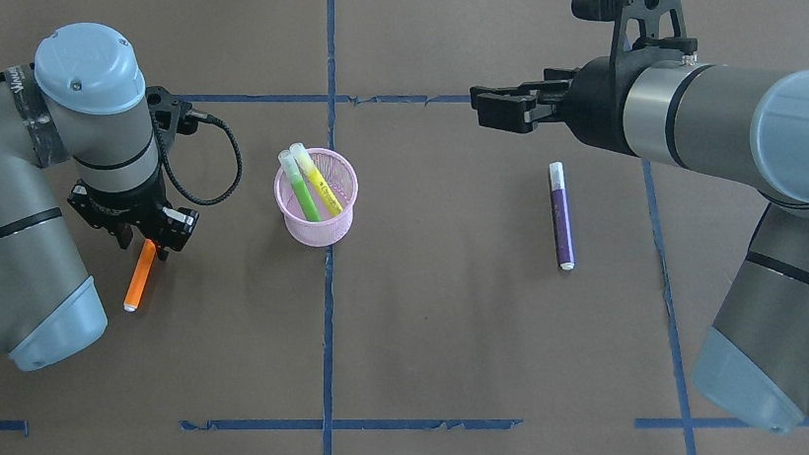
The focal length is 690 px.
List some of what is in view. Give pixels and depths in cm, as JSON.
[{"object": "purple highlighter pen", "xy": [562, 221], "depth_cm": 83.3}]
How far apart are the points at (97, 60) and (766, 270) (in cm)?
50.8
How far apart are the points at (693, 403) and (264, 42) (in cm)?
67.7
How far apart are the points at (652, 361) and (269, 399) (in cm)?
43.5
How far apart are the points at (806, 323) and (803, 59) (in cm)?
61.9
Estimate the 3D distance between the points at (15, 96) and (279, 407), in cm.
43.1
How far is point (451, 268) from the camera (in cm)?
82.0
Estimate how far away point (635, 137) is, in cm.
50.1
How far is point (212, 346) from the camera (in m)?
0.787
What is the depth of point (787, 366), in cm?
46.3
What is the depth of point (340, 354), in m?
0.786
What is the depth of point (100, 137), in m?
0.562
